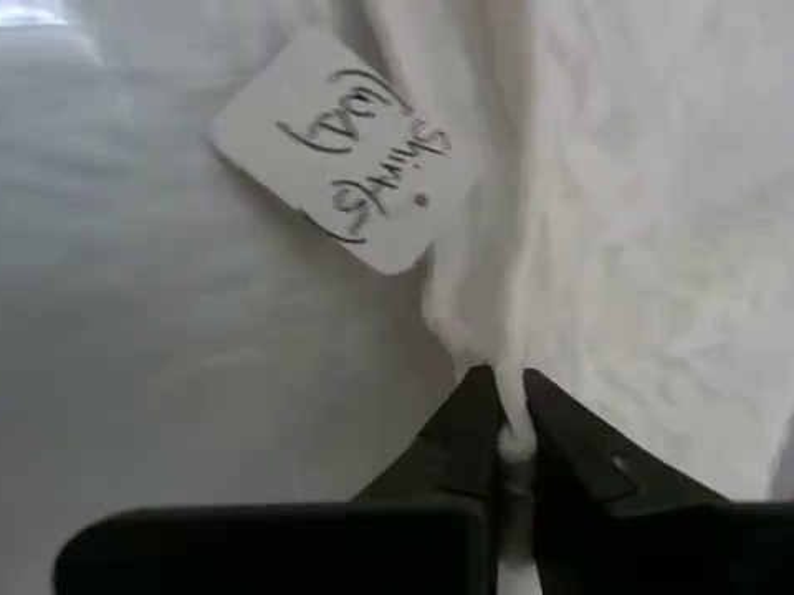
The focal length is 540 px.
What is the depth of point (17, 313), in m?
0.094
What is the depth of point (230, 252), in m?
0.116
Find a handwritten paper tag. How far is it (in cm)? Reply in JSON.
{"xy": [344, 149], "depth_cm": 12.6}
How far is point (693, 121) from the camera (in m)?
0.221
